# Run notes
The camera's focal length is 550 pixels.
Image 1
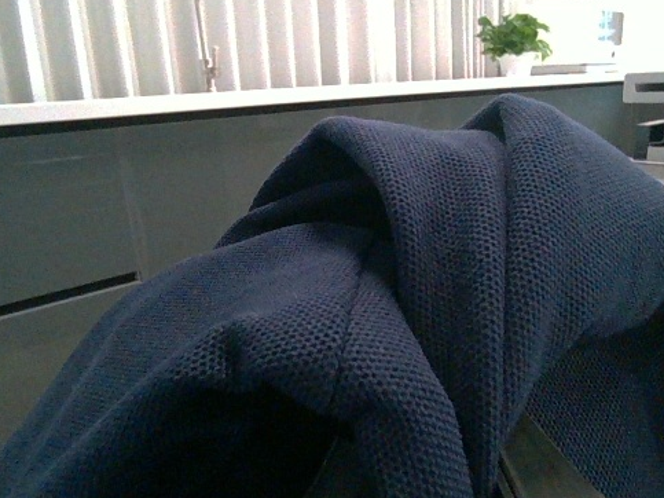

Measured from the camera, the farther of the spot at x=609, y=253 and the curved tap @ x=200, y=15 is the curved tap @ x=200, y=15.
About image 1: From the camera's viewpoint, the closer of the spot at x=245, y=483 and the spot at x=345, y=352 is the spot at x=345, y=352.
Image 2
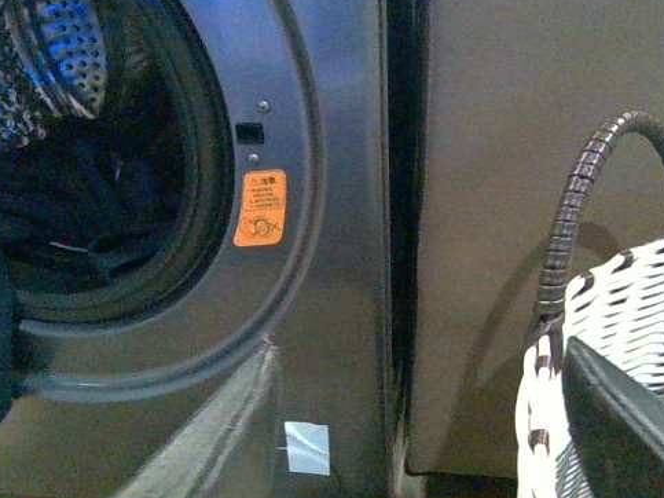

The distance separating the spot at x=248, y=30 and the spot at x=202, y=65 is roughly 4.3 cm.
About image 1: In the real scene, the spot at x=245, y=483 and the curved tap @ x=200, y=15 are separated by 186.2 cm, point to point.
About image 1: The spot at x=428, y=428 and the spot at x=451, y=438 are 0.4 cm apart.
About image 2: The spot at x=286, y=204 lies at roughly 38.7 cm from the camera.
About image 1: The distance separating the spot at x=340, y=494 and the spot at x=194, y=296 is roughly 4.0 cm.
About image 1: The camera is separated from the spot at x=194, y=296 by 8.9 cm.
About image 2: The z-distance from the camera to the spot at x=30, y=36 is 79.3 cm.
